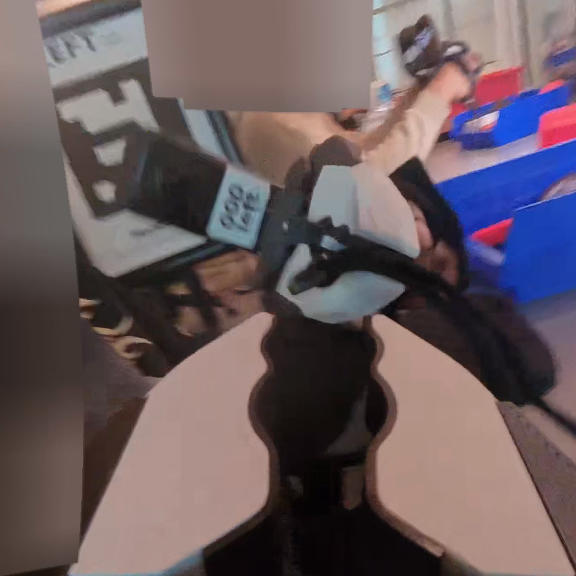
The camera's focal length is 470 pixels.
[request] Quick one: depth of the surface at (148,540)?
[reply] 0.065 meters
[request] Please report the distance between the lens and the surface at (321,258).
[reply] 0.188 meters
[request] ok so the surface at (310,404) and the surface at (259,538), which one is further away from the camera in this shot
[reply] the surface at (310,404)
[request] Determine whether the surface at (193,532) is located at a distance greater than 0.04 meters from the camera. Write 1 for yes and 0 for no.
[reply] 1
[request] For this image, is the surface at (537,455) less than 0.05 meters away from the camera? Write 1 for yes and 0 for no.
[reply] 0
